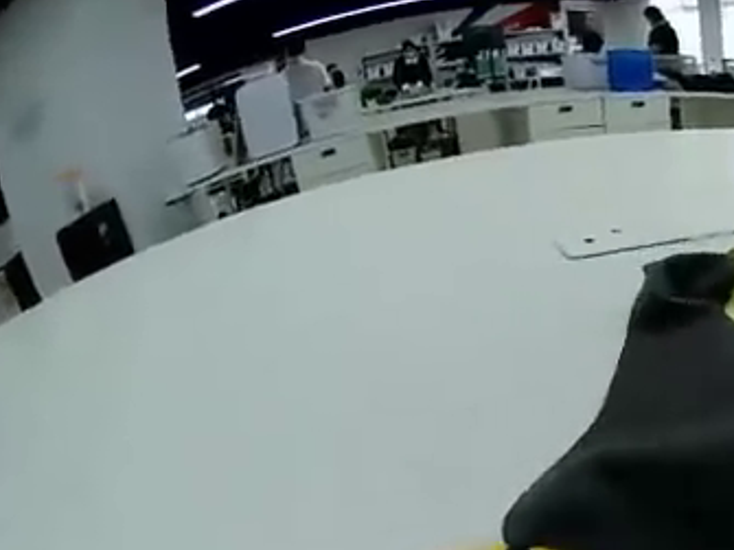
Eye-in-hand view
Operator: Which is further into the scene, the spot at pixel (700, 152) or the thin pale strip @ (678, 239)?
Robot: the spot at pixel (700, 152)
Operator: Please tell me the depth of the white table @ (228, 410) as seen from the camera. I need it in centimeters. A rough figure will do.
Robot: about 32cm
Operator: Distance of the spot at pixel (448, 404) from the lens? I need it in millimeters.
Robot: about 251mm
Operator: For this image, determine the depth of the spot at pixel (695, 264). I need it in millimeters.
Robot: about 252mm
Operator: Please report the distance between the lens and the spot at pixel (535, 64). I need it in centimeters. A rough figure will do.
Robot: about 494cm
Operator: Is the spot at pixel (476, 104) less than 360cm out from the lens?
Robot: yes
